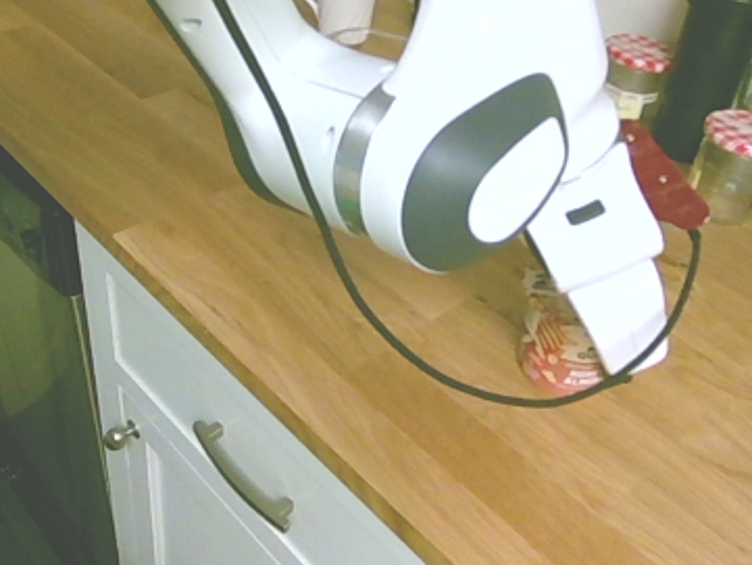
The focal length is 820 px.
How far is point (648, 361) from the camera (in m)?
0.48
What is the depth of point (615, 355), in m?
0.47
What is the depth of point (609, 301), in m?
0.45
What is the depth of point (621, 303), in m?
0.45
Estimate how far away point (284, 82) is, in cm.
43.5
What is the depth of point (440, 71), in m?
0.38
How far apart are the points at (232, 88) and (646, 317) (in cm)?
26.1
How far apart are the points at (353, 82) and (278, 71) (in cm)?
4.8
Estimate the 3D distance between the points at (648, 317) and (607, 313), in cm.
2.5
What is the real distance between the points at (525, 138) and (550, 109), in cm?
2.2
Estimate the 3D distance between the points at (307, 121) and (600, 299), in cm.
18.9
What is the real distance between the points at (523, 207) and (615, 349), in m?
0.12
